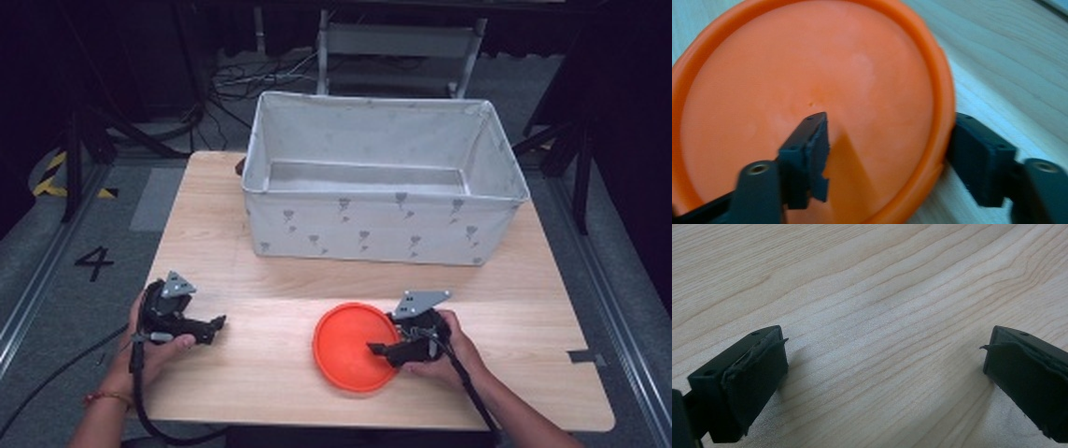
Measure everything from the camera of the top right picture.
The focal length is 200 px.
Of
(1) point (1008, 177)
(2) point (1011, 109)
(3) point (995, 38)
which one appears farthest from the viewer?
(3) point (995, 38)

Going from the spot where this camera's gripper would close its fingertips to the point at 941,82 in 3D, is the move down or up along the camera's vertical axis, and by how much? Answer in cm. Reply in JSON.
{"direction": "up", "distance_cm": 2.2}

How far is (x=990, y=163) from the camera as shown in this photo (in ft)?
0.206

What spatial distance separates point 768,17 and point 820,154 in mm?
118

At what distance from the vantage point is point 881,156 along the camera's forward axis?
0.293 feet

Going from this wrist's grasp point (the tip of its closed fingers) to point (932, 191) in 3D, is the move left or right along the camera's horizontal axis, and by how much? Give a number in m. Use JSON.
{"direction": "right", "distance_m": 0.022}

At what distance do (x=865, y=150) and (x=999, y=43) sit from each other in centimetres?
11.9

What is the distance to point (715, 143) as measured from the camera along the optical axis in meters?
0.099

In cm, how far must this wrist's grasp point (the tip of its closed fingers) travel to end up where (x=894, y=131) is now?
1.9

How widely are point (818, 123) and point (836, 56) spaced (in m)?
0.051

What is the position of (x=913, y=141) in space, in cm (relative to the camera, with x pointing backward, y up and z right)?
(-9.0, -1.3, 2.0)

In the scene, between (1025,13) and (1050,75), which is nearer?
(1050,75)

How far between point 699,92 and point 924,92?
123mm

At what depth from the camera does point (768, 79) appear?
0.375 feet

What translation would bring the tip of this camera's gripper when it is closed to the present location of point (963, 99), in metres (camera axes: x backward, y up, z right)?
(-0.008, 0.016, 0.047)

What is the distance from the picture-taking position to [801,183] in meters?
0.064

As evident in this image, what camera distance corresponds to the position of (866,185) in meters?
0.085

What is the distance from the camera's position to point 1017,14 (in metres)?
0.147

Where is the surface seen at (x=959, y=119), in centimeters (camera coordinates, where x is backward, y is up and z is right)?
(-8.4, -0.3, 3.7)

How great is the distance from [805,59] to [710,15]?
0.115m

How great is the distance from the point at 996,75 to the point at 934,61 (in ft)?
0.186

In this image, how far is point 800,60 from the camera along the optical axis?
0.119 meters

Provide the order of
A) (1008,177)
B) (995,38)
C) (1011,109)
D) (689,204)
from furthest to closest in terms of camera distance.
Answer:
1. (995,38)
2. (1011,109)
3. (689,204)
4. (1008,177)

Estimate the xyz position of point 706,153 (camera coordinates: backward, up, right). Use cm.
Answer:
(-9.7, -2.0, -7.9)

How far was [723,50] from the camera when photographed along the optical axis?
0.425 ft
